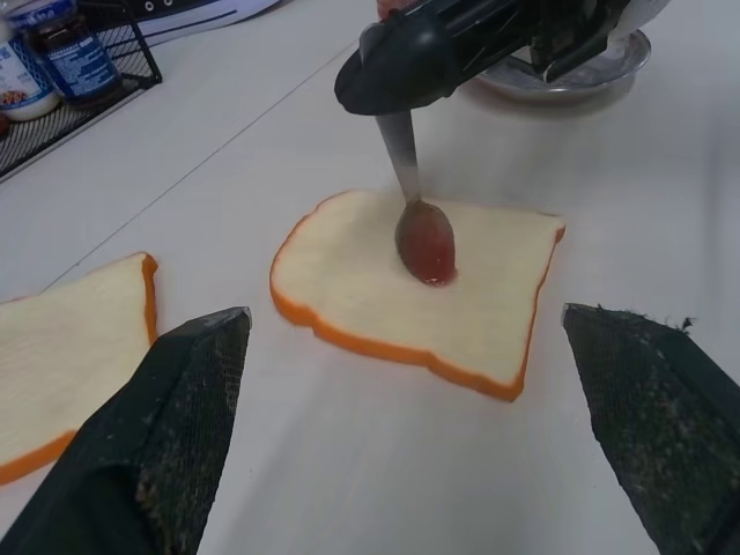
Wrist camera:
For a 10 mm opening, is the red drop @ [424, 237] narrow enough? no
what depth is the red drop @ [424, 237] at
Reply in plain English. Somewhere near 225 mm.
